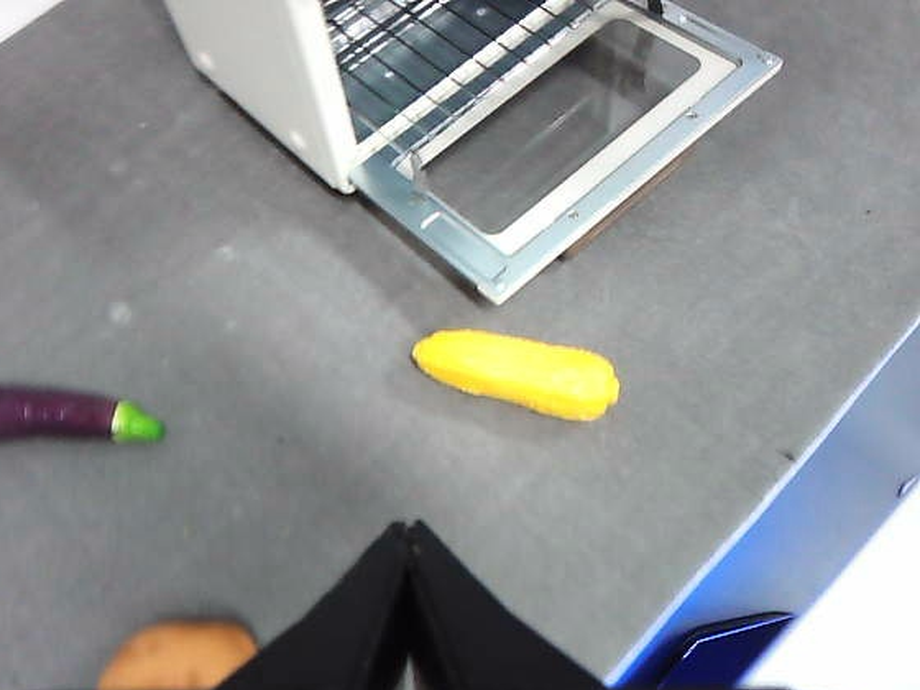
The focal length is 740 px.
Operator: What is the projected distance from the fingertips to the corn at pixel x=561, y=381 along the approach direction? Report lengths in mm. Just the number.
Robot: 329
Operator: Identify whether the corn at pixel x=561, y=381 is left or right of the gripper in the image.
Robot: right
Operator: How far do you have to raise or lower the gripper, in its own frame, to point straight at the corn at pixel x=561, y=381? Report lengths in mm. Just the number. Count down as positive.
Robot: 82
